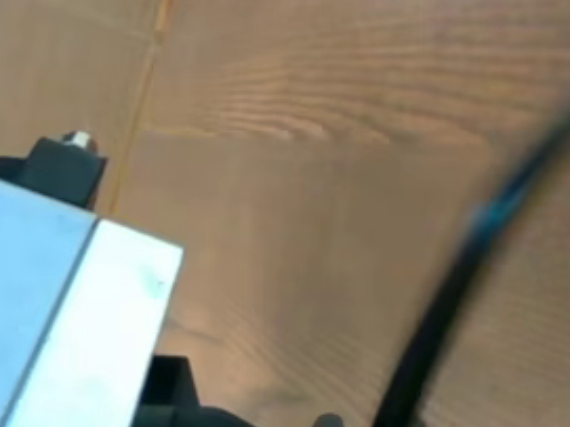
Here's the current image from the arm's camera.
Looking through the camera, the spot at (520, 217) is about 33.7 cm away.
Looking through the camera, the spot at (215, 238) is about 64.5 cm away.
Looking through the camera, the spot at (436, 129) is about 41.1 cm away.
